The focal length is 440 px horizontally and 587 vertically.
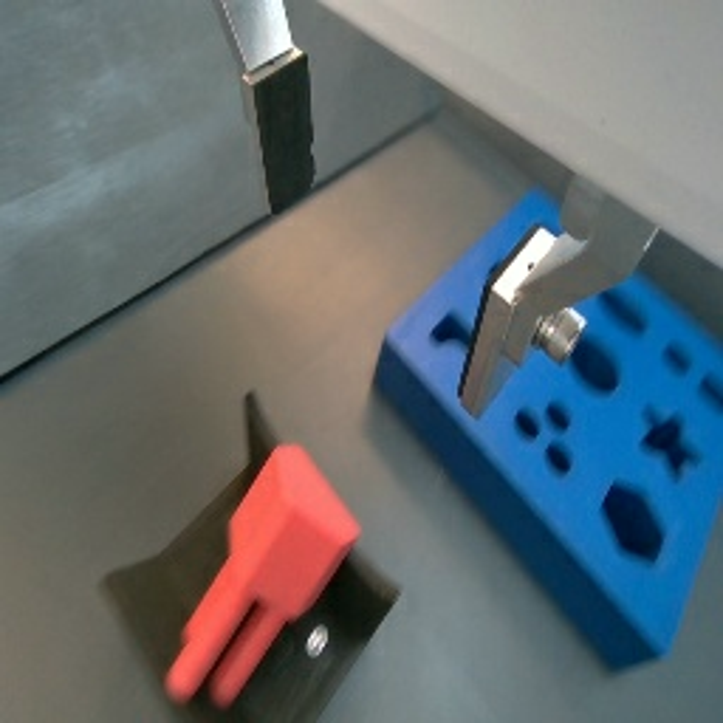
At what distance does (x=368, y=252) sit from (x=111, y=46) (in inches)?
9.76

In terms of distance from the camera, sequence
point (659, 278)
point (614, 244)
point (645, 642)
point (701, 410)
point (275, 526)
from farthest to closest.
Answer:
point (659, 278) > point (701, 410) > point (645, 642) > point (275, 526) > point (614, 244)

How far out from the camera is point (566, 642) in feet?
0.974

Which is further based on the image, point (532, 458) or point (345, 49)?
point (345, 49)

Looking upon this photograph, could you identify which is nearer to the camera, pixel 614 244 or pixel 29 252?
pixel 614 244

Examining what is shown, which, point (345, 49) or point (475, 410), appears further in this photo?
point (345, 49)

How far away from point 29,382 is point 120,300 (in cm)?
7.6

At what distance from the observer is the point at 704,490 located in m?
0.310

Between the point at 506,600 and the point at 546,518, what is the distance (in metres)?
0.057

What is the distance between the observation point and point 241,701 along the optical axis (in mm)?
246

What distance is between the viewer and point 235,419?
332mm

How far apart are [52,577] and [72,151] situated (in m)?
0.229

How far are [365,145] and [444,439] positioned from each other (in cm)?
29.1

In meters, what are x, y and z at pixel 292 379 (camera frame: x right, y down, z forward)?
(-0.049, 0.011, 0.355)

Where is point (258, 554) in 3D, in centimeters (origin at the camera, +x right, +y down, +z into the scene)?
(-4.4, 6.8, 20.5)

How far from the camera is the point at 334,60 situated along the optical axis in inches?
18.46

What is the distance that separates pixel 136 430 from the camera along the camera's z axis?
12.40 inches

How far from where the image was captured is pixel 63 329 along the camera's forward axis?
330mm

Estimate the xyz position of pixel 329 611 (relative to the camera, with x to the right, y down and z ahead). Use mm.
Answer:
(-15, 118, 275)

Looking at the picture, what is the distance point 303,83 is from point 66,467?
0.264 meters

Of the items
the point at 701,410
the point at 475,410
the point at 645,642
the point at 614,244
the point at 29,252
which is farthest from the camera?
the point at 701,410

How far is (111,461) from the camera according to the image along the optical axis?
302 millimetres

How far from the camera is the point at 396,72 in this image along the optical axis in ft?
1.713
